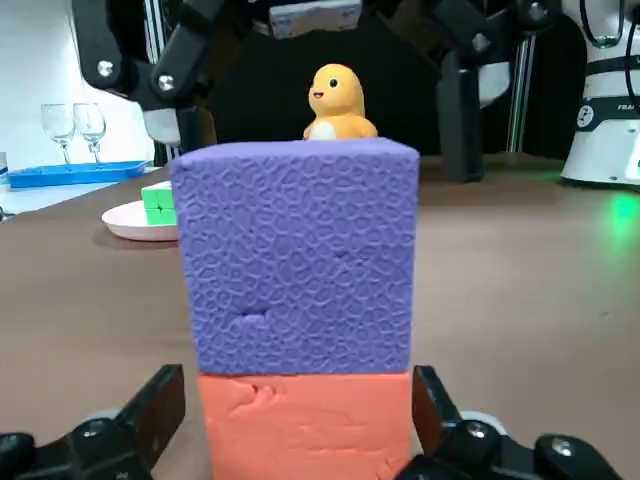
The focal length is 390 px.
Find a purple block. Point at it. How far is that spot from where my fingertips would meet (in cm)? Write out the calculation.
Where the fingertips would meet: at (301, 371), depth ≈ 15.6 cm
Purple block: at (300, 256), depth ≈ 9.9 cm
Ahead = object depth − fingertip depth = 9.9 − 15.6 = -5.7 cm
Right of the fingertips ≈ 0.3 cm
Down from the fingertips ≈ -4.8 cm
Straight-line distance = √(ahead² + right² + down²) = √((-5.7)² + 0.3² + (-4.8)²) = 7.5 cm
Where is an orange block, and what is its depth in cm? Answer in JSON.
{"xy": [305, 425], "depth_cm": 11.2}
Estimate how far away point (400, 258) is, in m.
0.10
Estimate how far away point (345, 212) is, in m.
0.10
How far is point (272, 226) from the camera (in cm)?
9.6
